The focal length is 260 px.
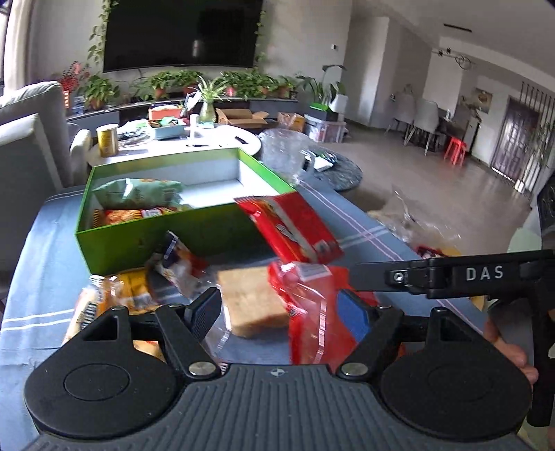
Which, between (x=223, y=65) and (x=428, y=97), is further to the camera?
(x=428, y=97)

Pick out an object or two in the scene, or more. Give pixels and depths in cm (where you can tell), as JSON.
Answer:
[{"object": "green snack bag", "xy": [138, 191], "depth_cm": 30.7}, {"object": "clear-wrapped bread slice", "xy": [253, 305]}, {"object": "green box", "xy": [128, 246], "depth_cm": 24.7}, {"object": "blue tablecloth", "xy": [45, 228]}]

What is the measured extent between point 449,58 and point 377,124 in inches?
94.16

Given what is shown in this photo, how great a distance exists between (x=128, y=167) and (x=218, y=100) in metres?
2.270

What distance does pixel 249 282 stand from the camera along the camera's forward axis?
25.6cm

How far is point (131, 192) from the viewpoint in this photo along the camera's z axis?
0.997ft

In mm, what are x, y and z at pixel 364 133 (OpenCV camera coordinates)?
(1409, -1606, 3817)

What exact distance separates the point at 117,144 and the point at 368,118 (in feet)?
13.635

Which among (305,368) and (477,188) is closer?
(305,368)

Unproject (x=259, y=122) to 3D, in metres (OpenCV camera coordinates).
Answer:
(-0.162, -1.062, 2.340)

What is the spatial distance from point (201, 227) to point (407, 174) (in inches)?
112.18

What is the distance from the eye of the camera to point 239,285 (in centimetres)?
25.2

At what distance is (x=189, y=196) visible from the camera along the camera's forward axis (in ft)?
1.397

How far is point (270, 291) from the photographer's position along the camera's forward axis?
25.0 cm

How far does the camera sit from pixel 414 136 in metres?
3.969

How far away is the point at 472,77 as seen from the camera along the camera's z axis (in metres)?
3.651

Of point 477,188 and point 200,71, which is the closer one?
point 200,71

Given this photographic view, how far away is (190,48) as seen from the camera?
1958mm
